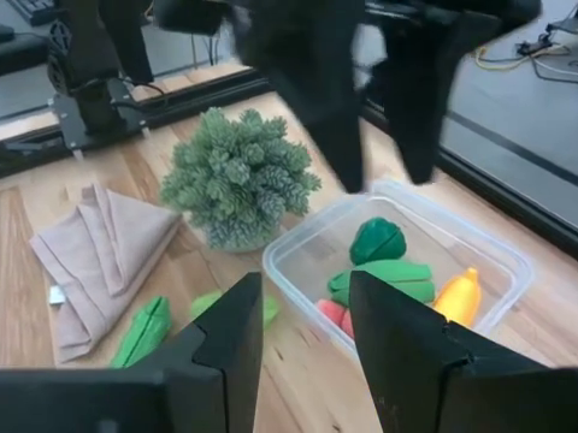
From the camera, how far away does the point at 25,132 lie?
62.2 cm

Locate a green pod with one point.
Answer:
(391, 279)

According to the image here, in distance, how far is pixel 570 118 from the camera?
2269mm

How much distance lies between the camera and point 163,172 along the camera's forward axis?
0.547m

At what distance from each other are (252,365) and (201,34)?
5.86 inches

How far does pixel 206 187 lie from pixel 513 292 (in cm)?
26.2

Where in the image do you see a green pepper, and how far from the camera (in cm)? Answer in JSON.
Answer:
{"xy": [377, 241], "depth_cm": 38.2}

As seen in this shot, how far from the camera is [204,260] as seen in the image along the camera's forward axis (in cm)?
42.7

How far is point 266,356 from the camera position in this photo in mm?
343

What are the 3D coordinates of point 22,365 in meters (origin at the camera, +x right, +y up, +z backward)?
(-0.243, -0.136, -0.341)

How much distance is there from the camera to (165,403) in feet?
0.115

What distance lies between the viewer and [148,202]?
1.638 ft

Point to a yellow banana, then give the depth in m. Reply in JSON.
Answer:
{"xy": [459, 296], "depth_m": 0.335}

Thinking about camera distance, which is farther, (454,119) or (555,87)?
(555,87)

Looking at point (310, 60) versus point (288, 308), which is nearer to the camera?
point (310, 60)

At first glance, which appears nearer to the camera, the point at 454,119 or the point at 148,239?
the point at 148,239

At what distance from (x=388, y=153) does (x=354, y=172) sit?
0.413m

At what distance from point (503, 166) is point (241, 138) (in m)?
1.950

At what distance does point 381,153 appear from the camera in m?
0.559

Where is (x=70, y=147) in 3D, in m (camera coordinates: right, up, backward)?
(-0.325, 0.103, -0.562)
